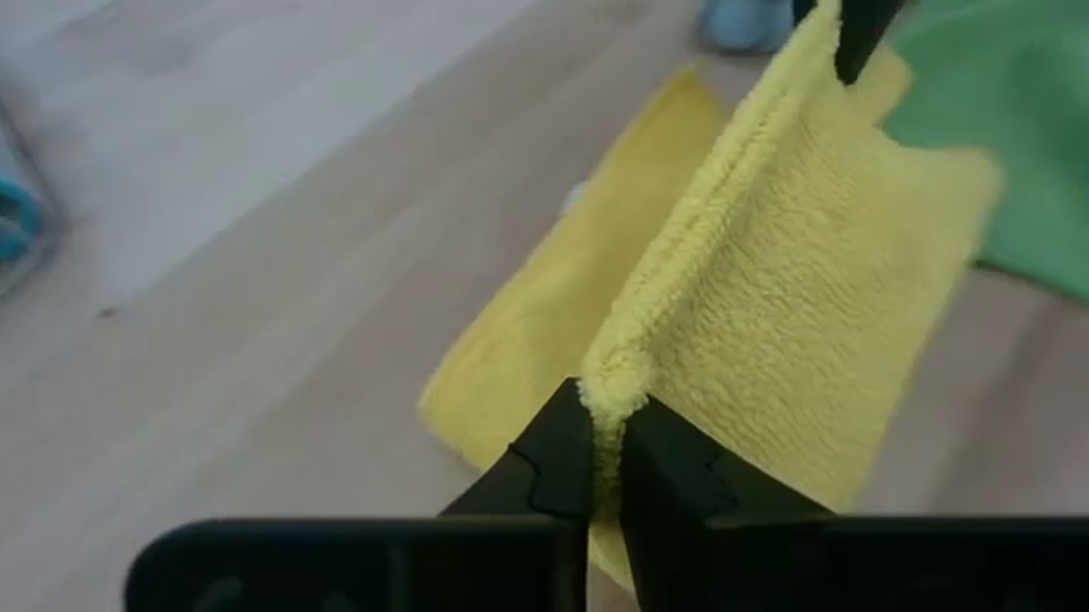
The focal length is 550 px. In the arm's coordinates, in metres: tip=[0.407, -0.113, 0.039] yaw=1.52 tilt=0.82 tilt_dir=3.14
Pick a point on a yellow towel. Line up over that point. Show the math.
Yellow towel: at (732, 288)
Going straight down, the gripper lands at: (599, 406)
Offset right in the picture ≈ 0.029 m
Offset up in the picture ≈ 0.023 m
Picture right, in the arm's axes = (cos(yaw), sin(yaw)) = (cos(1.52), sin(1.52)) = (0.051, 0.999)
Picture up, in the arm's axes = (-sin(yaw), cos(yaw)) = (-0.999, 0.051)
Move = offset right × picture right + offset up × picture up = 0.029 × (0.051, 0.999) + 0.023 × (-0.999, 0.051) = (-0.021, 0.030) m
Target = tip + move = (0.407, -0.113) + (-0.021, 0.030) = (0.386, -0.083) m
Length of the move = √((-0.021)² + 0.030²) = 0.037 m
Lined up before the move (within 0.02 m)? 0.037 ≥ 0.02, so no
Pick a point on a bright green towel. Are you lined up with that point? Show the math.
Bright green towel: at (996, 51)
Going straight down, the gripper lands at: (599, 406)
Offset right in the picture ≈ 0.137 m
Offset up in the picture ≈ 0.126 m
Picture right, in the arm's axes = (cos(yaw), sin(yaw)) = (cos(1.52), sin(1.52)) = (0.051, 0.999)
Picture up, in the arm's axes = (-sin(yaw), cos(yaw)) = (-0.999, 0.051)
Move = offset right × picture right + offset up × picture up = 0.137 × (0.051, 0.999) + 0.126 × (-0.999, 0.051) = (-0.119, 0.143) m
Target = tip + move = (0.407, -0.113) + (-0.119, 0.143) = (0.288, 0.030) m
Length of the move = √((-0.119)² + 0.143²) = 0.186 m
Lined up (within 0.02 m)? 0.186 ≥ 0.02, so no
